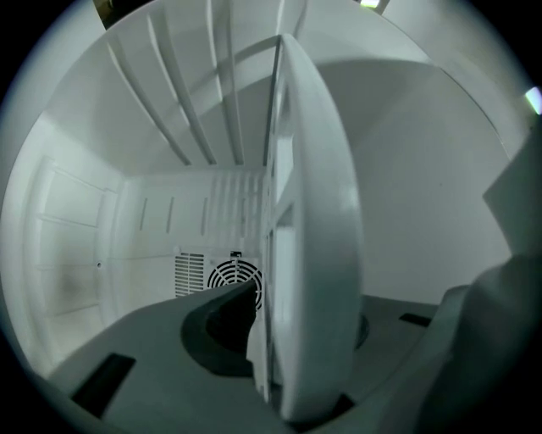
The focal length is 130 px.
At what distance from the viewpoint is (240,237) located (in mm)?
179

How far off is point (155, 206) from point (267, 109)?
23.0 centimetres

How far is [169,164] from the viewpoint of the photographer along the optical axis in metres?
0.167

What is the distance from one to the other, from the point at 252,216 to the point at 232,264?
0.248ft

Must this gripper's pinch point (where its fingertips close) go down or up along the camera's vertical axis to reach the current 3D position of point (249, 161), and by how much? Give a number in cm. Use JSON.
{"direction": "up", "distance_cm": 13.6}

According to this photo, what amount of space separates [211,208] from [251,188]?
2.68 inches

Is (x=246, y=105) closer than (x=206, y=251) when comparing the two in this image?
Yes

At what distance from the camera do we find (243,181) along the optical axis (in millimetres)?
192

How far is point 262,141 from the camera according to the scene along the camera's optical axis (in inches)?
5.47

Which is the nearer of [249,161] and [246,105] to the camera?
[246,105]

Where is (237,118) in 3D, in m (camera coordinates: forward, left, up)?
(0.106, 0.034, 0.099)

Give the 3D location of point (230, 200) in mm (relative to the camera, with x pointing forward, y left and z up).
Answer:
(187, 62, 26)

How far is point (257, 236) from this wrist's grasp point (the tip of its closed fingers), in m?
0.080

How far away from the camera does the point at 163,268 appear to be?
0.165 m

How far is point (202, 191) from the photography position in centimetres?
18.8

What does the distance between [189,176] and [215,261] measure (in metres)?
0.146

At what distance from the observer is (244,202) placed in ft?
0.617

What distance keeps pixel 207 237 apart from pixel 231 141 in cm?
13.6

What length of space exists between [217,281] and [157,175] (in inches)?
8.57

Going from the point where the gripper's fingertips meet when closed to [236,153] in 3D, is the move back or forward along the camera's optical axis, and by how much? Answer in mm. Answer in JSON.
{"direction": "forward", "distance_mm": 48}

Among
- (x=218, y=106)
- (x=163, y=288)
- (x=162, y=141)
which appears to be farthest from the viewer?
(x=163, y=288)

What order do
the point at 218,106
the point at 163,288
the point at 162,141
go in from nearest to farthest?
the point at 218,106
the point at 162,141
the point at 163,288

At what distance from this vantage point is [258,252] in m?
0.177

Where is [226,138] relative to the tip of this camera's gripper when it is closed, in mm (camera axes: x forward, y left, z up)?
(22, 61, 146)

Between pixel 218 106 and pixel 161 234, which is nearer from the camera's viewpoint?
pixel 218 106

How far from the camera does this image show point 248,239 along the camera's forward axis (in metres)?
0.179

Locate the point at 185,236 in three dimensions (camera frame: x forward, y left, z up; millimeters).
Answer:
(176, 133, -29)
